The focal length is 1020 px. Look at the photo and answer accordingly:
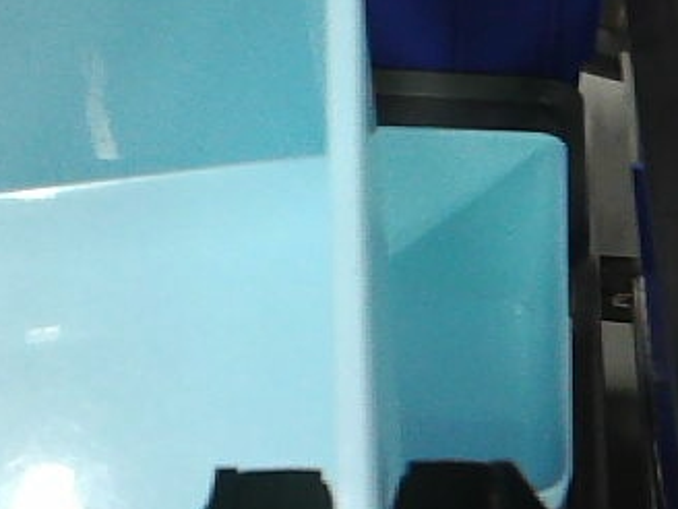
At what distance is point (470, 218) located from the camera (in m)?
0.569

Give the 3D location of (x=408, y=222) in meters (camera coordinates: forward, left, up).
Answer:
(0.570, -0.039, 0.018)

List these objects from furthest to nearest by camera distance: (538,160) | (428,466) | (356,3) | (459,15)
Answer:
(459,15), (538,160), (356,3), (428,466)

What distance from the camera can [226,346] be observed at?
21.1 cm

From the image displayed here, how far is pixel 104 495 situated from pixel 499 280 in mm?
416

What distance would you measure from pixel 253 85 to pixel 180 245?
3.8 cm

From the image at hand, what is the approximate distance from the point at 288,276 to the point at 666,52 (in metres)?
0.622

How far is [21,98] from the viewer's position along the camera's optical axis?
0.216 meters

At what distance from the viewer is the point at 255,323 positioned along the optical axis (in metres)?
0.213

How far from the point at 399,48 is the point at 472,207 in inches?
9.52

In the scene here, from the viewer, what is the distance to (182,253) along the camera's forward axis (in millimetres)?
223

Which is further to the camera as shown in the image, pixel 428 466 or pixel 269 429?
pixel 269 429

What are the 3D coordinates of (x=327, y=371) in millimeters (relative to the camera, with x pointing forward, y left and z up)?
(217, 2, -25)

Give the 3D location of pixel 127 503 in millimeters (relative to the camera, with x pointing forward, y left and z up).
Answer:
(196, 40, -48)

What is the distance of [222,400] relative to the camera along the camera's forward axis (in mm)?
205

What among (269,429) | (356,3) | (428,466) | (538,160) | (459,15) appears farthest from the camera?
(459,15)

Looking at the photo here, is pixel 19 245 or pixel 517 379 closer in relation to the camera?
pixel 19 245

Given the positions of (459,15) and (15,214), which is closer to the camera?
(15,214)

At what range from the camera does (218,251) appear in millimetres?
222

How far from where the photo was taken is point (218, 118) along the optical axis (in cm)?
22.2

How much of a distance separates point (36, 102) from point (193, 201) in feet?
0.128

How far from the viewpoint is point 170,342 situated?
0.212 meters
